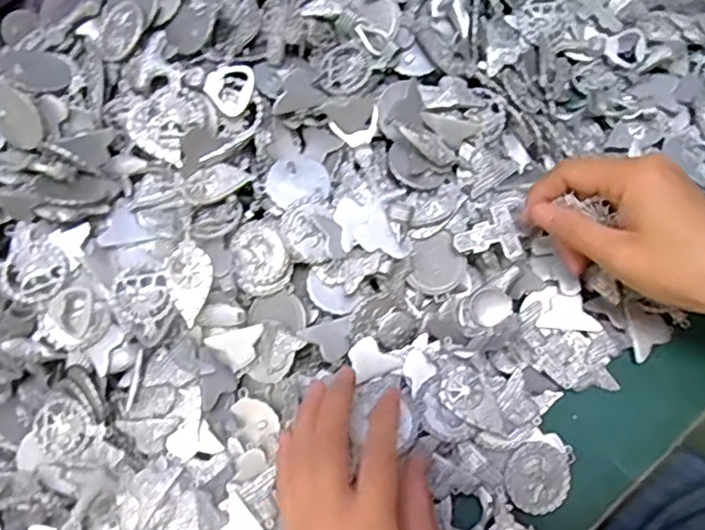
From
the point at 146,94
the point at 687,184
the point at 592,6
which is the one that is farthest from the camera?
the point at 592,6

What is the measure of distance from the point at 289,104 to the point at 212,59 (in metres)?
0.054

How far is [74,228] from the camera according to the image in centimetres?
35.3

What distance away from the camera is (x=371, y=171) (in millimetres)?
370

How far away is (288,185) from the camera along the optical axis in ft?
1.192

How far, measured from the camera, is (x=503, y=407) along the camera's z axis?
34.2cm

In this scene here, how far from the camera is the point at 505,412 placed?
341 millimetres

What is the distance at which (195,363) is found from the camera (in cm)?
35.4

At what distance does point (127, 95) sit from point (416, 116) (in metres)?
0.174

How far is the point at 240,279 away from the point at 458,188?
142 mm

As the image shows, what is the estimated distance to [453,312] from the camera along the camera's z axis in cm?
37.2

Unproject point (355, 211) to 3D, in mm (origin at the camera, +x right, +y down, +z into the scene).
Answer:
(2, -31, 355)

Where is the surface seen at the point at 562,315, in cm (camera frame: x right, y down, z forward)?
(12.5, 3.0, 36.9)

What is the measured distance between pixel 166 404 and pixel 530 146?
274 mm

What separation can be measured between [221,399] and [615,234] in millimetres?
234

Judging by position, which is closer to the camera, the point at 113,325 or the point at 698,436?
the point at 113,325

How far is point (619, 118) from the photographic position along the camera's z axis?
405 millimetres

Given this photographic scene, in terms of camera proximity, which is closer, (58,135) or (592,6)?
(58,135)

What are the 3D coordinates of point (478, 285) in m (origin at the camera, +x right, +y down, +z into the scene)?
(0.080, 0.013, 0.391)

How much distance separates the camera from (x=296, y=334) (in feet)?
1.142

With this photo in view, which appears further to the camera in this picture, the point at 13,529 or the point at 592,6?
the point at 592,6

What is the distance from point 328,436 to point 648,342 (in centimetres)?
19.9

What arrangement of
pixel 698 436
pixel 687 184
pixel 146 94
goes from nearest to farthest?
pixel 687 184, pixel 146 94, pixel 698 436
